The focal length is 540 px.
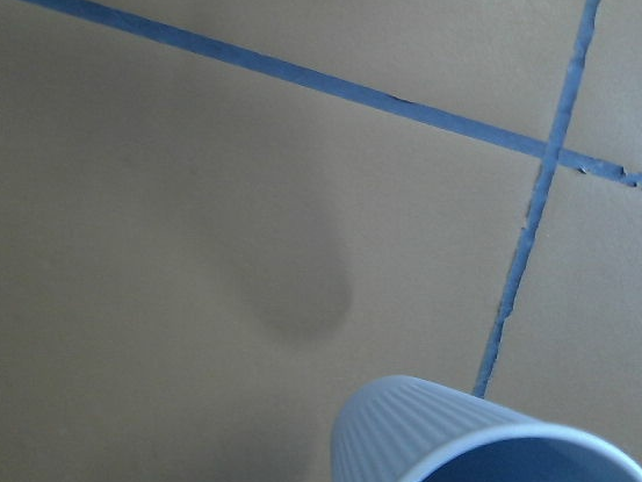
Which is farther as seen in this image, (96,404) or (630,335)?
(630,335)

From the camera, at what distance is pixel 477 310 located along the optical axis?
32.4 cm

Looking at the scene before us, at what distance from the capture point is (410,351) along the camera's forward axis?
0.319 m

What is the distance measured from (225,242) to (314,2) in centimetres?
14.0

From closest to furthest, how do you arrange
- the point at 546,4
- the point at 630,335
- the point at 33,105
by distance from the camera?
the point at 33,105 < the point at 546,4 < the point at 630,335

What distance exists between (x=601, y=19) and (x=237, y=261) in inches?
10.09

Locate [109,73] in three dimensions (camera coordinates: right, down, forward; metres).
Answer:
(-0.112, -0.089, 0.286)

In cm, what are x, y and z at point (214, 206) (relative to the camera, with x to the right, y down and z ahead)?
(-5.9, -1.9, 29.8)

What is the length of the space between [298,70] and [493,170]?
0.127 meters

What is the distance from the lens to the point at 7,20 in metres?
0.277

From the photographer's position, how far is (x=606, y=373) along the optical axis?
13.32 inches

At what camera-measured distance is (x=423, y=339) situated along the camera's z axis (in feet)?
1.049

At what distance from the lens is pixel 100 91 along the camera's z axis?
28.5 cm

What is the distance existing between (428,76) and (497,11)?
5.5 cm

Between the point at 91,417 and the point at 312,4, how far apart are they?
0.850ft

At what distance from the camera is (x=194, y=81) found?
0.292 metres

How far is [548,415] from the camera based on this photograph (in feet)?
1.095

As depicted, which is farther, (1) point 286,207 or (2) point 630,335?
(2) point 630,335

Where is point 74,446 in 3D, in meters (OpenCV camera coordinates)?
(-0.137, 0.114, 0.294)

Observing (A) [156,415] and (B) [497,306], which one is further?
(B) [497,306]

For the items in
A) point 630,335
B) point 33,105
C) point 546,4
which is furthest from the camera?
point 630,335

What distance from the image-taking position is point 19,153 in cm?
28.1

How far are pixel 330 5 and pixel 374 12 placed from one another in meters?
0.025
